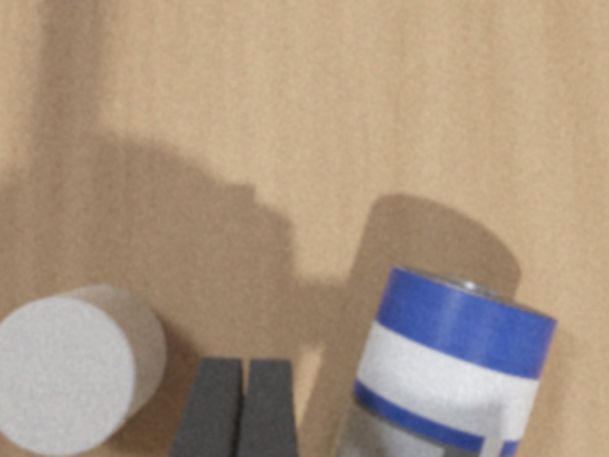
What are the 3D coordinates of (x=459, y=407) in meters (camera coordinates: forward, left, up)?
(0.135, -0.027, -0.031)

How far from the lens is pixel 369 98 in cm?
16.7

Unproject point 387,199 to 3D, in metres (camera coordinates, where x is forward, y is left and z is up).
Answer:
(0.167, -0.018, 0.006)

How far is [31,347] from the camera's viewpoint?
0.480 ft

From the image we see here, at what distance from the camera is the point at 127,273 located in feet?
0.56

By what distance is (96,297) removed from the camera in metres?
0.15

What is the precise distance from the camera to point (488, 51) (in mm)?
165

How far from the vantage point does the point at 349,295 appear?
0.552ft

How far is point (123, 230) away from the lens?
0.17 meters

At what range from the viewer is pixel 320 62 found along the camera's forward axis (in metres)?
0.17

